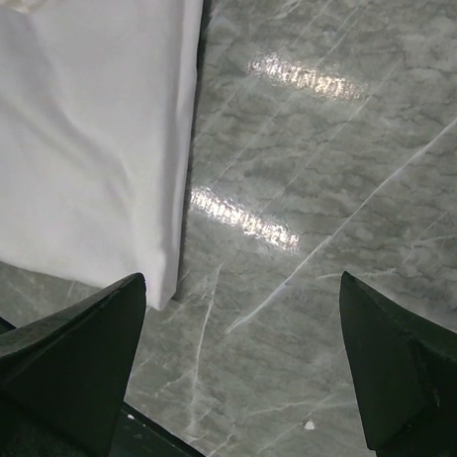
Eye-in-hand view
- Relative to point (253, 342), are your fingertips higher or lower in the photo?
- Higher.
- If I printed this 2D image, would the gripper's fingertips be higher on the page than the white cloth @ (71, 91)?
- No.
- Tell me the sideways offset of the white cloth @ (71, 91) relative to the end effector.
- Left: 11.6 cm.
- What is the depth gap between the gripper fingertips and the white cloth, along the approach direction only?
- About 15.2 cm.
